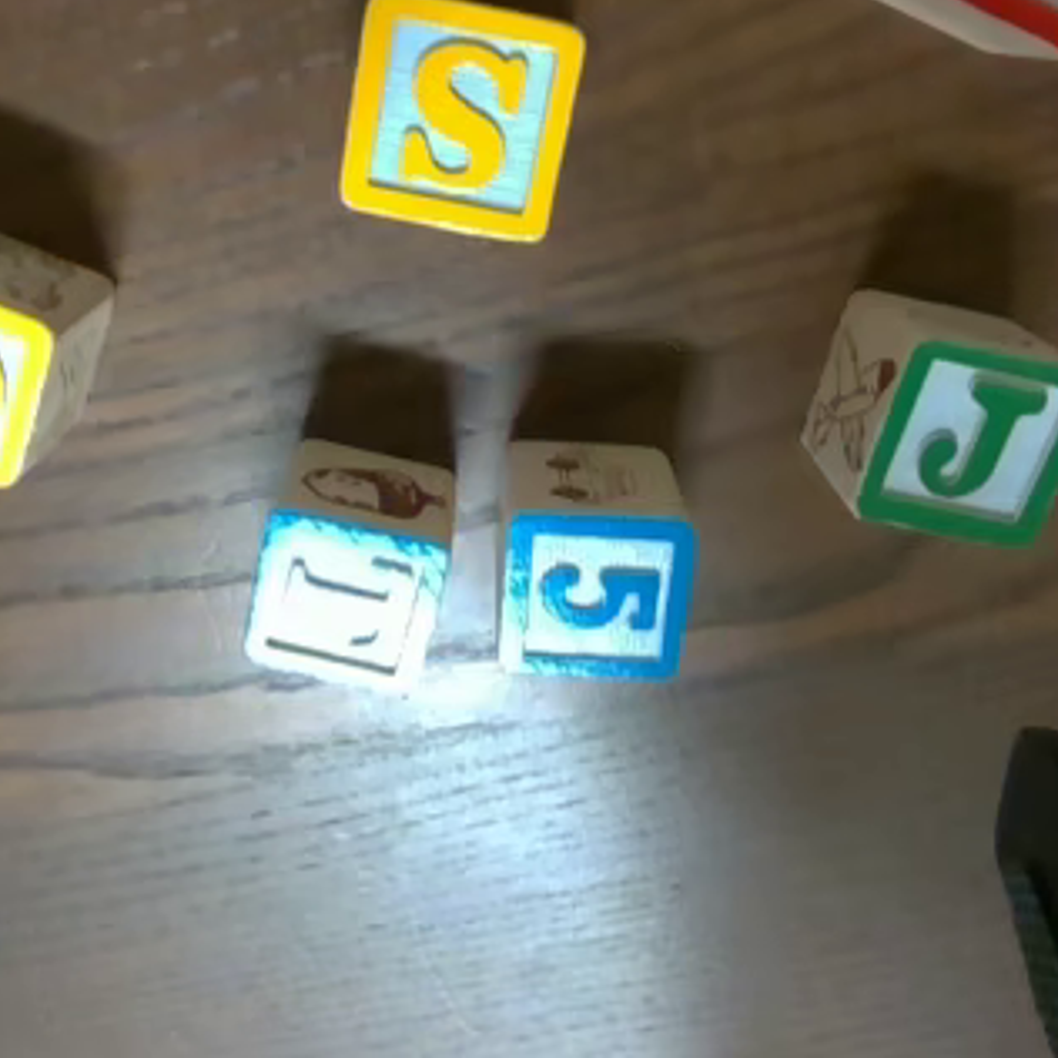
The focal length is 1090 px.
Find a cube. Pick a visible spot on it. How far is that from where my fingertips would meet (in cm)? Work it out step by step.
Where the fingertips would meet: at (451, 849), depth ≈ 9.5 cm
Cube: at (470, 75), depth ≈ 14.7 cm
Forward = object depth − fingertip depth = 14.7 − 9.5 = 5.2 cm
Right of the fingertips ≈ 0.2 cm
Down from the fingertips ≈ -8.5 cm
Straight-line distance = √(forward² + right² + down²) = √(5.2² + 0.2² + (-8.5)²) = 10.0 cm
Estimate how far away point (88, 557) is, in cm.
21.1
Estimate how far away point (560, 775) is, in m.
0.227
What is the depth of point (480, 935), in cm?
24.5
